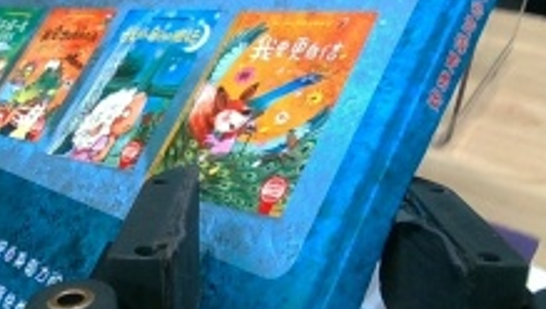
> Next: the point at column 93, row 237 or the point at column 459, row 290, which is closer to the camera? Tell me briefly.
The point at column 459, row 290, I think.
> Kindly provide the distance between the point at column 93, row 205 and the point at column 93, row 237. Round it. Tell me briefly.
I get 1 cm.
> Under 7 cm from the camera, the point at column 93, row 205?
no
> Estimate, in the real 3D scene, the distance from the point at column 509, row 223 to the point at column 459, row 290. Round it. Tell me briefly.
I'd say 25 cm.
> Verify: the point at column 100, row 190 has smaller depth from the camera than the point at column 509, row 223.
yes
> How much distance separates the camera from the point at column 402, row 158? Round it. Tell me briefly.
Looks like 9 cm.
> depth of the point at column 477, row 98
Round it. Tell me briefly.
Depth: 39 cm.
